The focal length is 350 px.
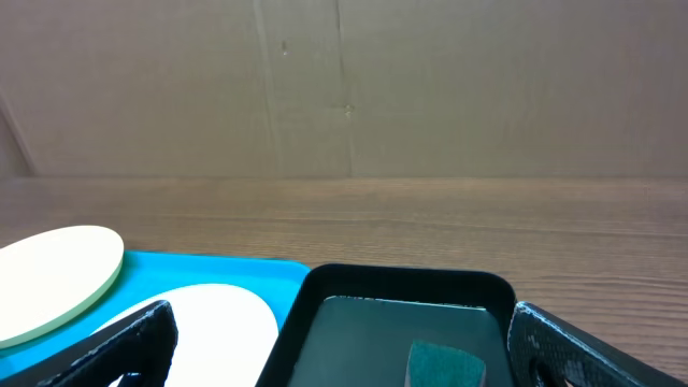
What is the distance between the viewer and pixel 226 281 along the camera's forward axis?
1.349ft

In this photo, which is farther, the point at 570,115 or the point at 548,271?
the point at 570,115

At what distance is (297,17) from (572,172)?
515mm

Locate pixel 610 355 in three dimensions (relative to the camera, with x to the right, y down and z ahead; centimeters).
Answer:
(5.0, 3.0, 6.4)

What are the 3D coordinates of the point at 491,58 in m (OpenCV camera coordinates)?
(0.228, -0.202, 0.524)

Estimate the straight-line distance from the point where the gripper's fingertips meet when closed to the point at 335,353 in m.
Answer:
0.234

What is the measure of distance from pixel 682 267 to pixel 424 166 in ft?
1.161

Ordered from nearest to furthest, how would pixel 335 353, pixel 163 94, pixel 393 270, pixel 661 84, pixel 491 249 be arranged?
1. pixel 335 353
2. pixel 393 270
3. pixel 491 249
4. pixel 661 84
5. pixel 163 94

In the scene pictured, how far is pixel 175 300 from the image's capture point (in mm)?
361

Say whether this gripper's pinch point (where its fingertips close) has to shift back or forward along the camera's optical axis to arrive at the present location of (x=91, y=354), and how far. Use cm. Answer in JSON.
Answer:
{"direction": "back", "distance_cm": 3.0}

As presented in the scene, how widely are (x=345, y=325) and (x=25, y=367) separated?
0.989ft

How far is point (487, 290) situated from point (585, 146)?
0.373 meters

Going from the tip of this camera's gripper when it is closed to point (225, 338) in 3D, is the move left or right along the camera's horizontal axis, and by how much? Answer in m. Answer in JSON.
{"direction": "left", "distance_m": 0.109}

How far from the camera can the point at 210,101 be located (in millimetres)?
669

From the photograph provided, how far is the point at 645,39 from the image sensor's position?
1.545ft

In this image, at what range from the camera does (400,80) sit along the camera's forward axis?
56.9cm

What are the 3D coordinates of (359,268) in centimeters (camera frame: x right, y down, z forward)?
(1.9, 7.6, 34.8)

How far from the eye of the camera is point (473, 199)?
1.754ft

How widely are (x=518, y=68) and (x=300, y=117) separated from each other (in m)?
0.364

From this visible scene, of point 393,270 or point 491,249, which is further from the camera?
point 491,249

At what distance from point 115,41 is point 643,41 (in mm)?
874

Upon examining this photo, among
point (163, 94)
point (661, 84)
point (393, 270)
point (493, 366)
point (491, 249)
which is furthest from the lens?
point (163, 94)

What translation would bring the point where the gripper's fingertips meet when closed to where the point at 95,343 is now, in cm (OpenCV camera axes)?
(-4.8, -0.5, -2.7)

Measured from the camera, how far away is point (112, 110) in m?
0.732

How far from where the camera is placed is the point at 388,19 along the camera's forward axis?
538 millimetres

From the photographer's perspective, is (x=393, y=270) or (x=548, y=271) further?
(x=548, y=271)

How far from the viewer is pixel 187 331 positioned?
341mm
